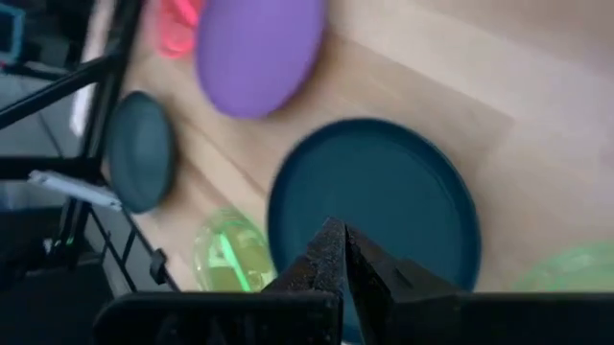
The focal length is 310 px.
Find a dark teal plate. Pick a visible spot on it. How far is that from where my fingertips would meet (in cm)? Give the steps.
Where the fingertips would meet: at (339, 227), depth ≈ 10.9 cm
Dark teal plate: at (367, 175), depth ≈ 28.0 cm
Ahead = object depth − fingertip depth = 28.0 − 10.9 = 17.1 cm
Right of the fingertips ≈ 4.2 cm
Down from the fingertips ≈ -1.7 cm
Distance = √(ahead² + right² + down²) = √(17.1² + 4.2² + (-1.7)²) = 17.7 cm
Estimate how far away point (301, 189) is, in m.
0.312
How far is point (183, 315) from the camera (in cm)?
3.6
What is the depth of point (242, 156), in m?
0.385
